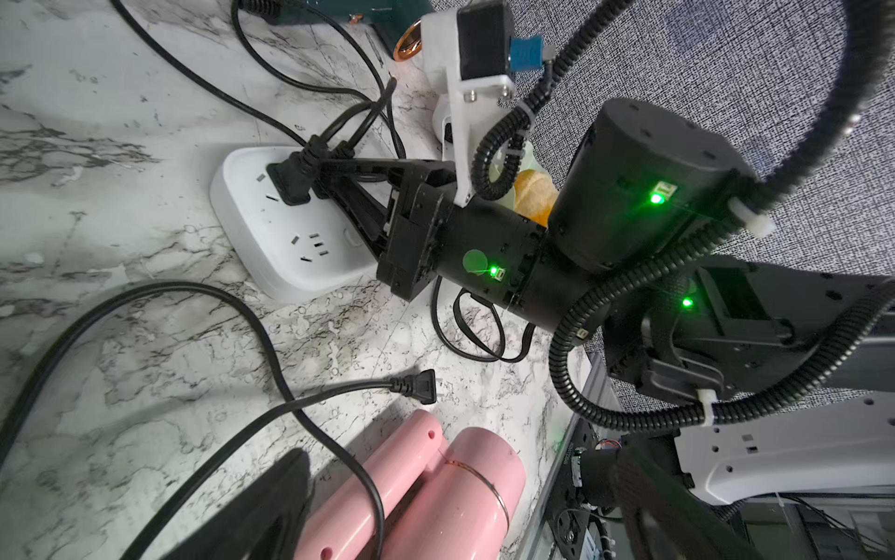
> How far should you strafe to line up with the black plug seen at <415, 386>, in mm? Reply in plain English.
Centering the tool tip on the black plug seen at <415, 386> calls for a sideways translation of 34 mm left.
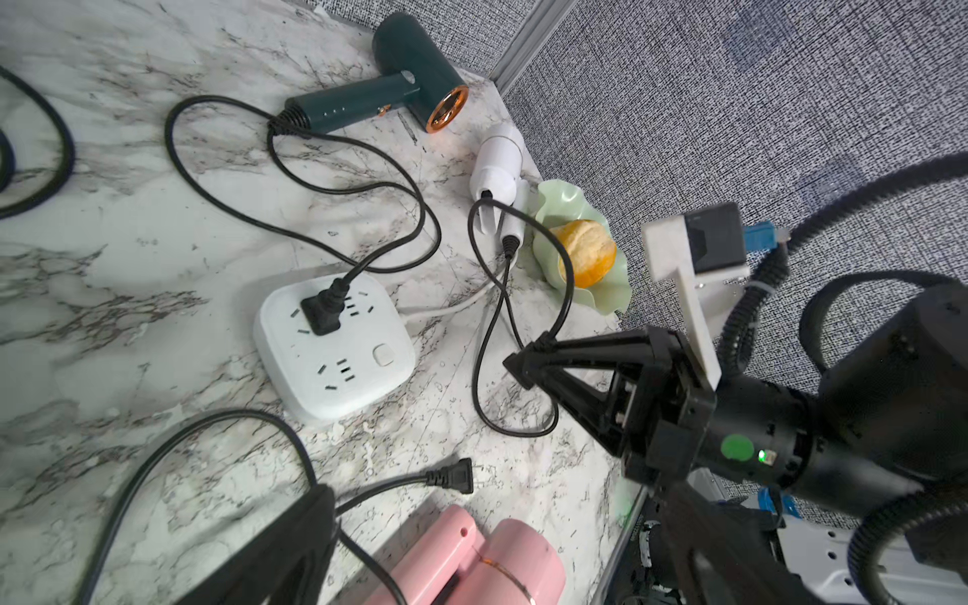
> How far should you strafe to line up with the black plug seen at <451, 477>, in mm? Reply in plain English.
Centering the tool tip on the black plug seen at <451, 477> calls for a sideways translation of 35 mm left.
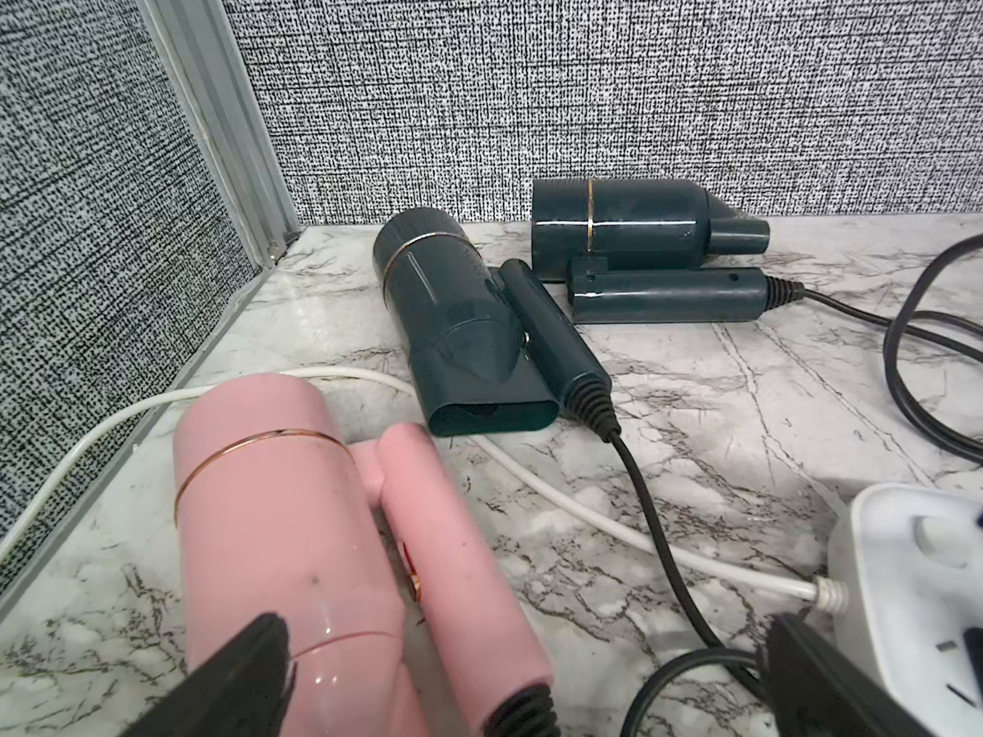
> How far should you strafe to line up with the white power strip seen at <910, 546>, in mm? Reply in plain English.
Centering the tool tip on the white power strip seen at <910, 546> calls for a sideways translation of 140 mm right.
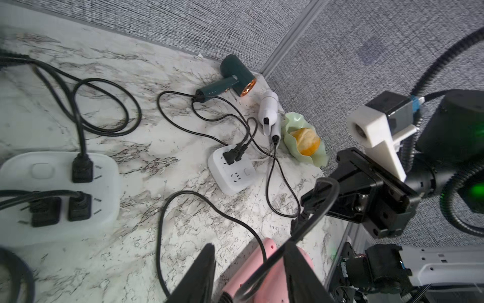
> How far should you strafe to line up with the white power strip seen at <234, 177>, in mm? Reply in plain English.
Centering the tool tip on the white power strip seen at <234, 177> calls for a sideways translation of 26 mm left.
